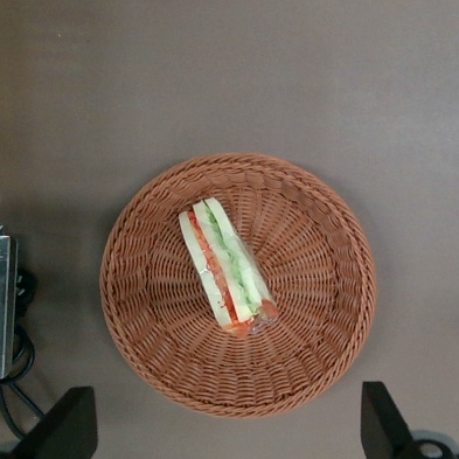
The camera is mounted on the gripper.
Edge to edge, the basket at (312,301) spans 11.5 inches.
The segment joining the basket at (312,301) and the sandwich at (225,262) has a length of 5.4 inches.
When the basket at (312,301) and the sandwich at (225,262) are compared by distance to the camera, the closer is the sandwich.
